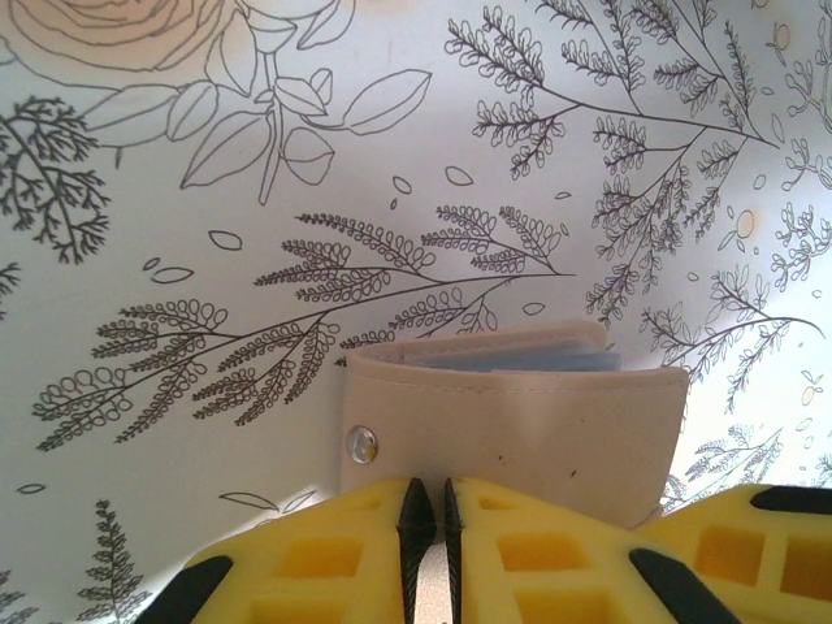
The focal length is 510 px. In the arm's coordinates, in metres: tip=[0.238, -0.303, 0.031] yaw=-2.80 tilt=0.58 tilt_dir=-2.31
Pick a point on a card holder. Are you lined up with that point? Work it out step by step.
Card holder: at (533, 410)
Where the gripper would land: (430, 498)
Gap right in the image ~ 0.017 m
Gap up in the image ~ 0.016 m
Image right, in the arm's axes = (cos(yaw), sin(yaw)) = (cos(-2.80), sin(-2.80)) = (-0.942, -0.335)
Image up, in the arm's axes = (-sin(yaw), cos(yaw)) = (0.335, -0.942)
Move = gap right * image right + gap up * image up = 0.017 * (-0.942, -0.335) + 0.016 * (0.335, -0.942) = (-0.011, -0.021) m
New position = tip + move = (0.238, -0.303) + (-0.011, -0.021) = (0.227, -0.324) m
Distance to move = sqrt((-0.011)**2 + (-0.021)**2) = 0.024 m
Lined up (within 0.02 m)? 0.024 >= 0.02, so no
